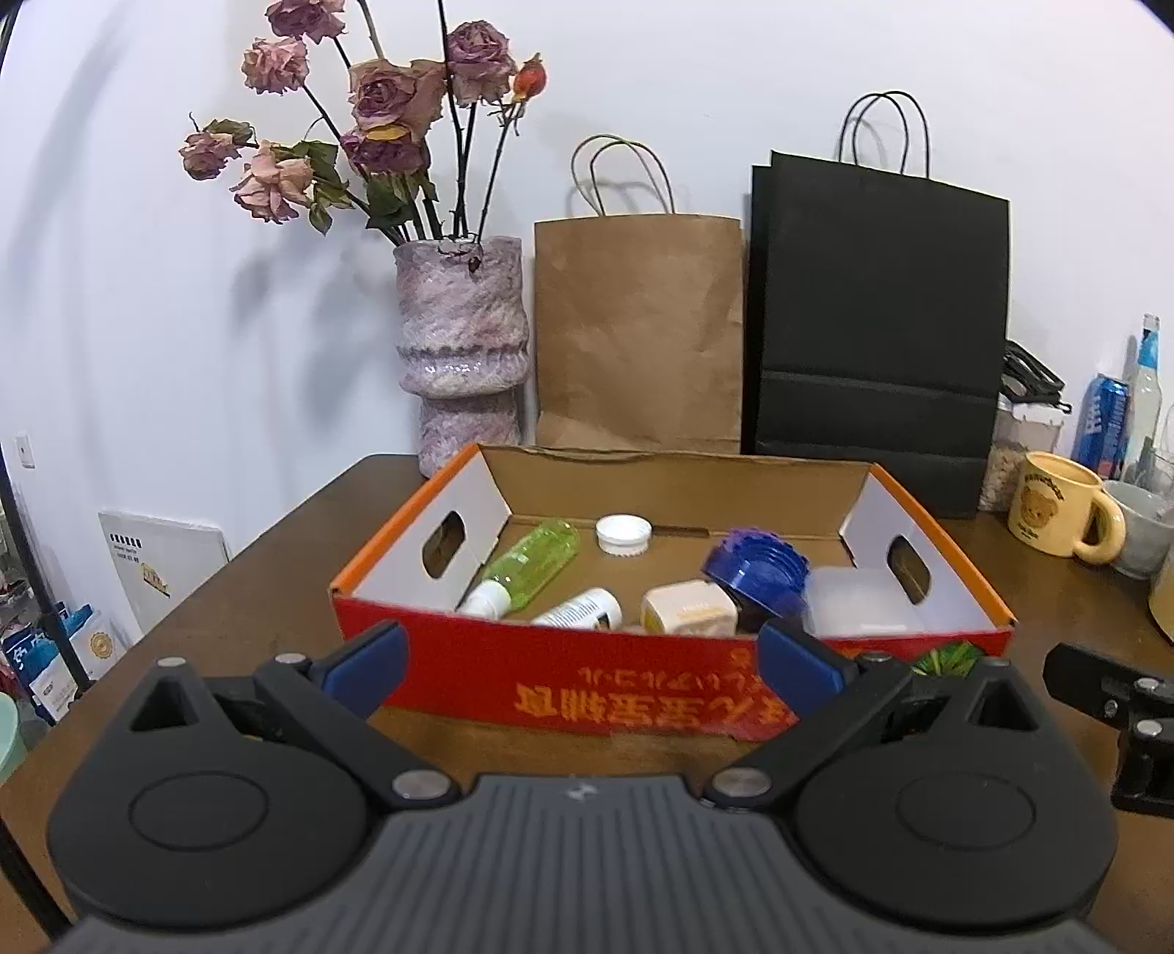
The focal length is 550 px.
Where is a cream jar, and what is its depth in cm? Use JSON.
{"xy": [690, 607], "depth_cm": 27.4}
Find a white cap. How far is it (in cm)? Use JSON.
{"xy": [624, 533], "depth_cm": 40.9}
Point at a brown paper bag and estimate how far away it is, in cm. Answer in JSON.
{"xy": [639, 331], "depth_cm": 50.1}
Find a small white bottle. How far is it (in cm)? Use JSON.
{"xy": [580, 610], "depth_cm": 29.6}
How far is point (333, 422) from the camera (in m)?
0.661
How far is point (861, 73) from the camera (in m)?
0.409
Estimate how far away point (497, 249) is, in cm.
45.7
